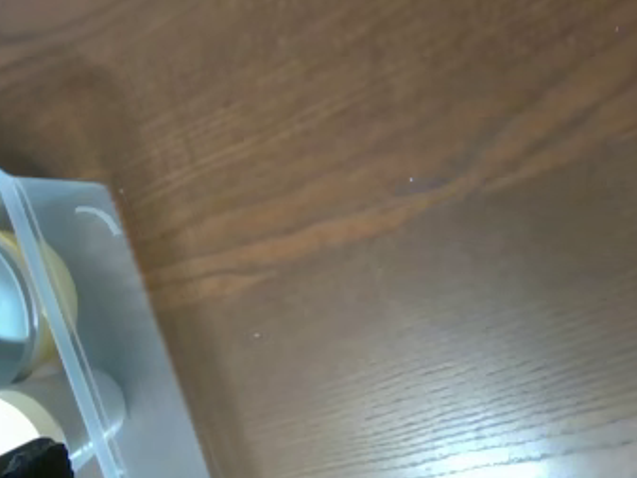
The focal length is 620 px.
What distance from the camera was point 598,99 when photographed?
12.75 inches

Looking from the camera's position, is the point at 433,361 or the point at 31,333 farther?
the point at 31,333

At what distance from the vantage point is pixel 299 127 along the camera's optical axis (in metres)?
0.388

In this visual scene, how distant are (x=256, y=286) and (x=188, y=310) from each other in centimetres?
5.7

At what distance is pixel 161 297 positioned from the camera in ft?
1.439

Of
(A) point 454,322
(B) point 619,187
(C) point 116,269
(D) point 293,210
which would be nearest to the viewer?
(B) point 619,187

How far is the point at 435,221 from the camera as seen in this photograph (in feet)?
1.189

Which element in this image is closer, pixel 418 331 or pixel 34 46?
pixel 418 331

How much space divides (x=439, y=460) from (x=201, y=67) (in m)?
0.294

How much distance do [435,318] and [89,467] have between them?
0.989 ft

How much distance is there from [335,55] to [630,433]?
280mm

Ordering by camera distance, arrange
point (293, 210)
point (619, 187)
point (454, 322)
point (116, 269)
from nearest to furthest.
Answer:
point (619, 187), point (454, 322), point (293, 210), point (116, 269)

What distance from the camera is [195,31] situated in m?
0.406

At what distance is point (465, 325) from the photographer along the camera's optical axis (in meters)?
0.362

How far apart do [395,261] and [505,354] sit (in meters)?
0.086

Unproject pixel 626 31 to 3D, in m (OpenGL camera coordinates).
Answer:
(0.162, 0.109, -0.316)

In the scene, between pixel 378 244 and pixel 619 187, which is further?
pixel 378 244

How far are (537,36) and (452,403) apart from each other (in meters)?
0.218

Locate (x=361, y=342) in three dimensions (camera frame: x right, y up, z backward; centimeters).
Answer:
(2.8, -6.6, -38.7)

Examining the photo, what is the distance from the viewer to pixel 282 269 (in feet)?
1.317

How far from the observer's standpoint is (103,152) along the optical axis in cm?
44.3

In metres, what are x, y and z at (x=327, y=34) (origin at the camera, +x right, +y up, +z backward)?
(0.006, 0.122, -0.375)

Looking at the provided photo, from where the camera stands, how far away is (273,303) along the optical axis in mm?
407
